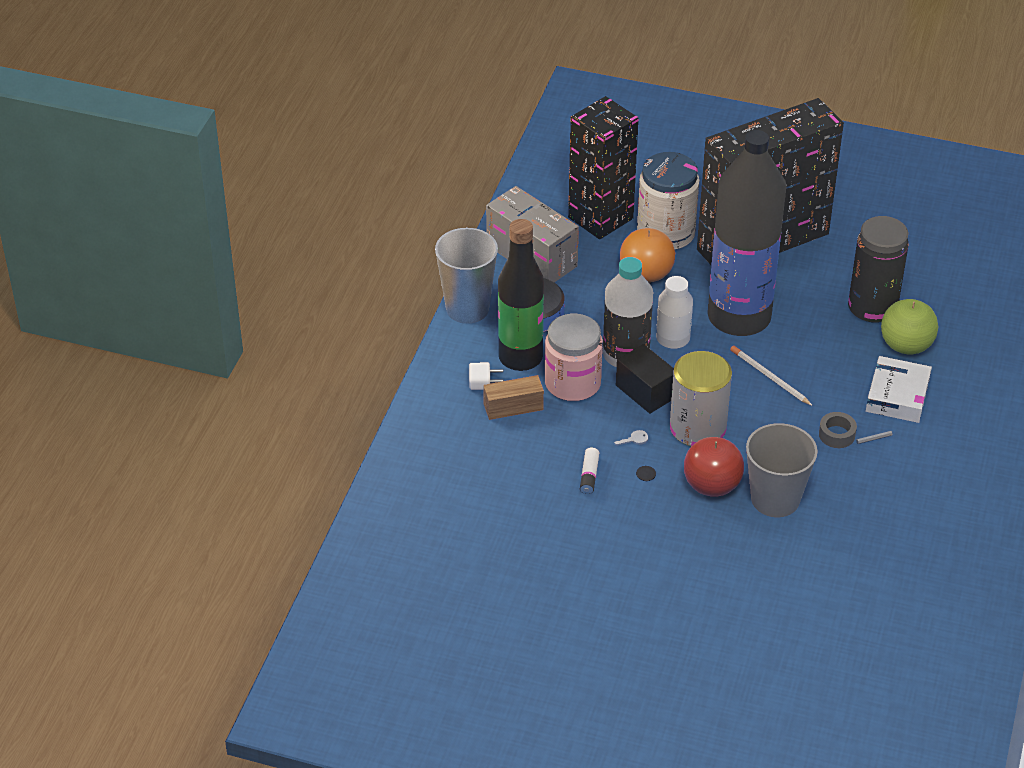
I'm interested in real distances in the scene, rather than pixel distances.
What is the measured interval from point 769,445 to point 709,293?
0.311 metres

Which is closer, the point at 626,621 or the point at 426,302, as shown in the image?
the point at 626,621

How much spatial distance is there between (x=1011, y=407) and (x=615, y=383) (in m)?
0.523

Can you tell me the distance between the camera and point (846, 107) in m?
4.814

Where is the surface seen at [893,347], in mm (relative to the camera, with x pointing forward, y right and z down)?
(3008, 512, -49)

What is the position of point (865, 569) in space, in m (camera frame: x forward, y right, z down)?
(2.764, 0.436, 0.229)

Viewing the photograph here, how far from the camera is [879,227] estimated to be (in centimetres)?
299.6

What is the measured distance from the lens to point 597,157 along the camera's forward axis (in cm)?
309.4

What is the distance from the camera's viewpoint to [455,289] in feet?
9.908

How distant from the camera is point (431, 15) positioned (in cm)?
504.6

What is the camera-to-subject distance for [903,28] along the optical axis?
5.013 m

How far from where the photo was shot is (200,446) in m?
4.113

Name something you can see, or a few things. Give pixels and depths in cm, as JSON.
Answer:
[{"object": "box", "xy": [898, 389], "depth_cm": 294.5}, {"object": "jar", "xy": [669, 196], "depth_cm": 310.1}]

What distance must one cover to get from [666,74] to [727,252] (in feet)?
6.561

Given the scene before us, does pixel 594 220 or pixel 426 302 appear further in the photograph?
pixel 426 302

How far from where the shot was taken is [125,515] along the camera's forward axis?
3995 mm

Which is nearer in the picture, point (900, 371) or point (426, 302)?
point (900, 371)

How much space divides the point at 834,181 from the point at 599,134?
342mm
